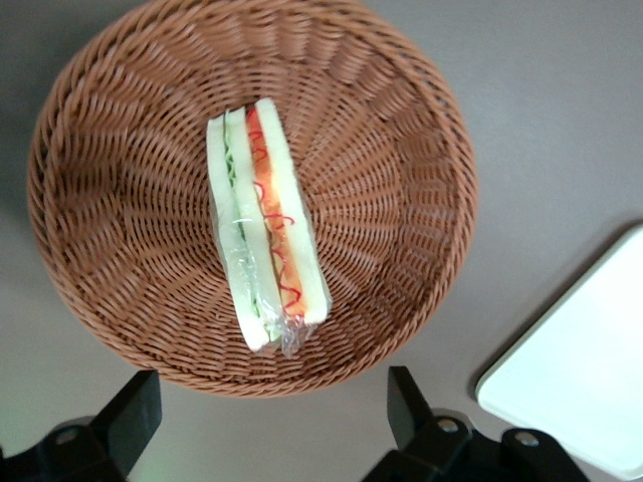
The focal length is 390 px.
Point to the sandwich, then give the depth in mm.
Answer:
(263, 226), 223 mm

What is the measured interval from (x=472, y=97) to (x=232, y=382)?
294 millimetres

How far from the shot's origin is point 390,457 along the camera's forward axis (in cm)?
8.6

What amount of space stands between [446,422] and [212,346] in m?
0.254

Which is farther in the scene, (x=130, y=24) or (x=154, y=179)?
(x=154, y=179)

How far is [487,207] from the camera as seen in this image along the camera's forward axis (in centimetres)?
34.4

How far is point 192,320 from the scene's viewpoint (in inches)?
12.74

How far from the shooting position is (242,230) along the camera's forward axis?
0.734 feet

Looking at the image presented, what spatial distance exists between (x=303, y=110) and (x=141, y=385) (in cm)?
20.4

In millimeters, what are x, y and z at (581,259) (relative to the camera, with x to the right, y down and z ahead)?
(257, 13, 387)

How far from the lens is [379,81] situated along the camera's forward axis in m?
0.253

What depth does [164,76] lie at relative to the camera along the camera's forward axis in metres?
0.241

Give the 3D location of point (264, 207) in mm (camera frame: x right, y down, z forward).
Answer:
(-34, -22, 226)

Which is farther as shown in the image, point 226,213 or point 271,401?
point 271,401

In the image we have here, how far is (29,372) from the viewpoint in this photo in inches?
13.33

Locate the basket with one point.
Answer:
(100, 251)

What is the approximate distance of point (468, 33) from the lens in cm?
28.0

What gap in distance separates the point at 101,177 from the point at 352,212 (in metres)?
0.178

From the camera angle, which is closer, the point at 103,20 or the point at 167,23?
the point at 167,23
